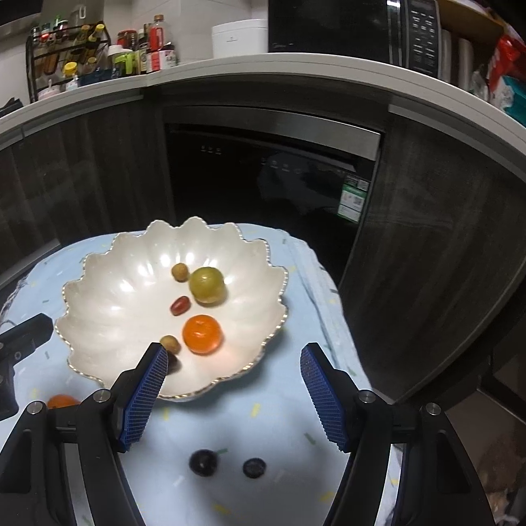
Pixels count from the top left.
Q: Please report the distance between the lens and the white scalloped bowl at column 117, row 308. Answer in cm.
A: About 32.8 cm from the camera.
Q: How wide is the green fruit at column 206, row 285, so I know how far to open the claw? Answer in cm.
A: Something like 4.6 cm.
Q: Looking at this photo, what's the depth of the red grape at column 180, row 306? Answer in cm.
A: That's 31.8 cm.
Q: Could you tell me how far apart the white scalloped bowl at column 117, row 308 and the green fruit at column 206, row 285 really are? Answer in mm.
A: approx 139 mm
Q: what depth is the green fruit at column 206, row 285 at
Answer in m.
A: 0.309 m.
